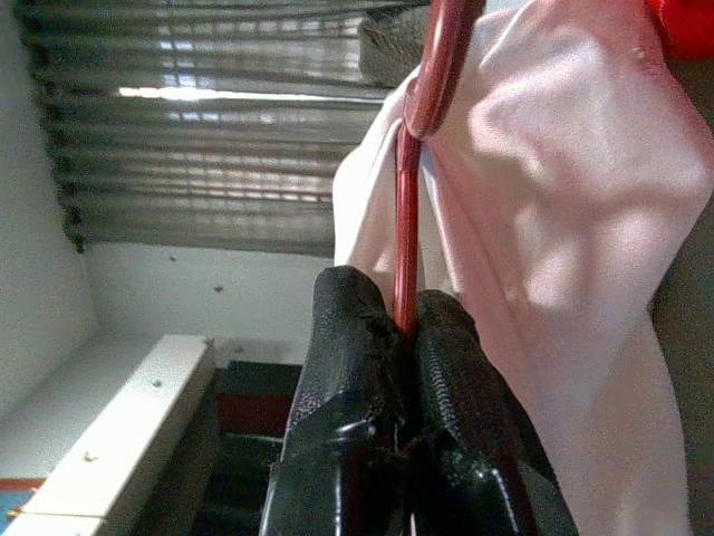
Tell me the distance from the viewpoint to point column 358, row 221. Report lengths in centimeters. 11.0 cm from the camera.
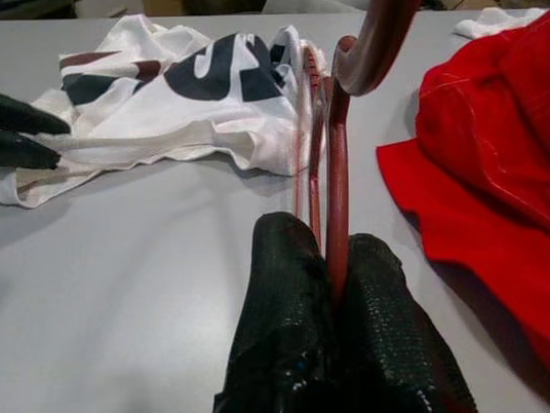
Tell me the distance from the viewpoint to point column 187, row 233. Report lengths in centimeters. 26.4 cm from the camera.
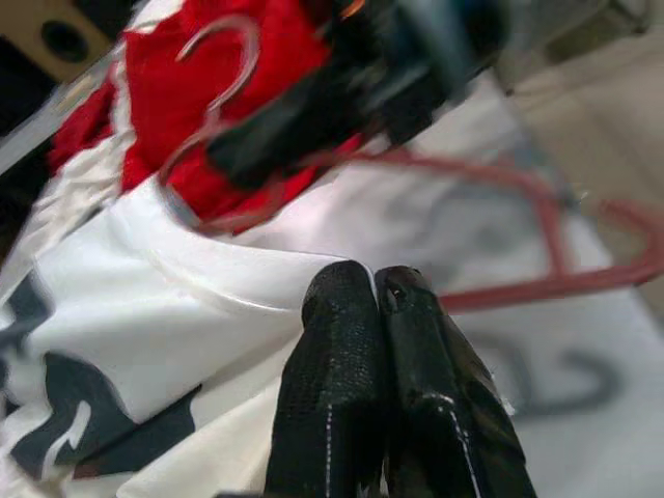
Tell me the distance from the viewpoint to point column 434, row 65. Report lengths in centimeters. 15.5 cm from the camera.
